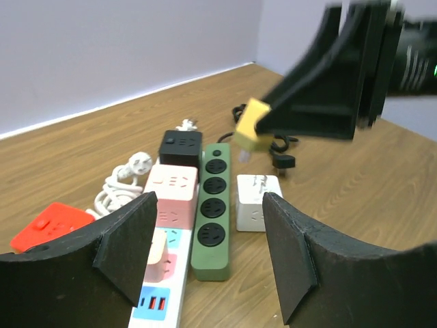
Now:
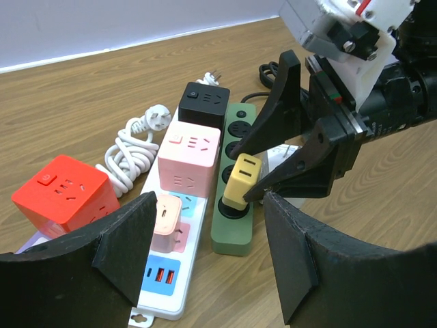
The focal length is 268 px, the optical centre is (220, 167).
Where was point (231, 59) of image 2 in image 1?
[208, 105]
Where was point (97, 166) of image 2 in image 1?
[87, 210]
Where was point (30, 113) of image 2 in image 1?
[28, 170]
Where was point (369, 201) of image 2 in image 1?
[340, 218]
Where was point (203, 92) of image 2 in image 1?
[178, 137]
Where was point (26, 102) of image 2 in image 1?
[24, 162]
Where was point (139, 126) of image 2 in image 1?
[124, 172]
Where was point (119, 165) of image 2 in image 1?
[107, 208]
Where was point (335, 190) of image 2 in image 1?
[307, 210]
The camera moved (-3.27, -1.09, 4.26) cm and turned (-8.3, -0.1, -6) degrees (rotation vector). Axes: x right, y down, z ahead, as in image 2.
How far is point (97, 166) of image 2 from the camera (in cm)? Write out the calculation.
In image 1: (87, 210)
Lens distortion: small
Without the rotation = (87, 210) rotated by (8.3, 0.1, 6) degrees = (87, 157)
Disparity in x = 87 − 97 = -10 px
Pixels from centre = 87 − 220 = -133 px
Depth = (focal length × move right − pixels from centre × move ahead) / disparity = (268 × (-3.27) − (-133) × 4.26) / (-10) = (-876.36 − (-566.58)) / (-10) = -309.78 / (-10) = 31.0 cm
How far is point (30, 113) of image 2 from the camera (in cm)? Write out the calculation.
In image 1: (28, 170)
Lens distortion: small
Without the rotation = (28, 170) rotated by (8.3, 0.1, 6) degrees = (29, 111)
Disparity in y = 111 − 113 = -2 px, too small to triangulate
Depth by eye ≈ 41.0 cm
